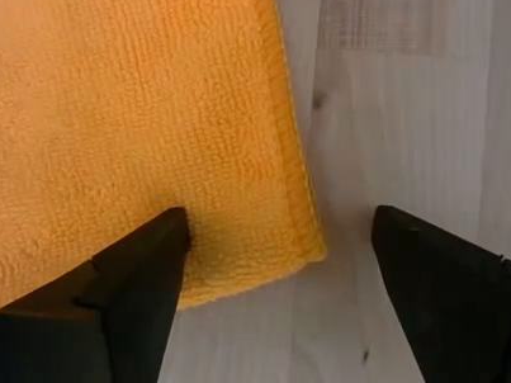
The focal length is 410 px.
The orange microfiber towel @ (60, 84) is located 7.1 cm from the end effector's fingertips.
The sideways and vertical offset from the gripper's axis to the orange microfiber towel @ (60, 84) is 5.9 cm to the left and 3.6 cm up.
